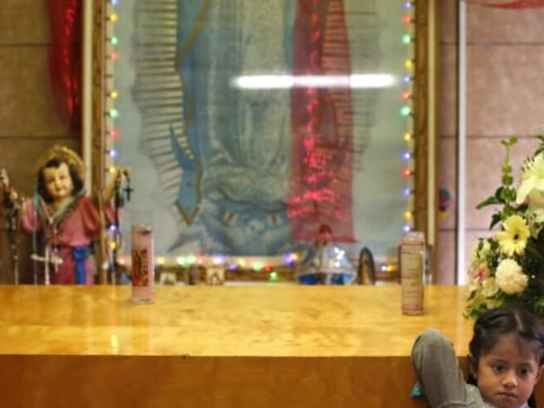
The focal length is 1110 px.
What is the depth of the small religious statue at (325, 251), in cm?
403.1
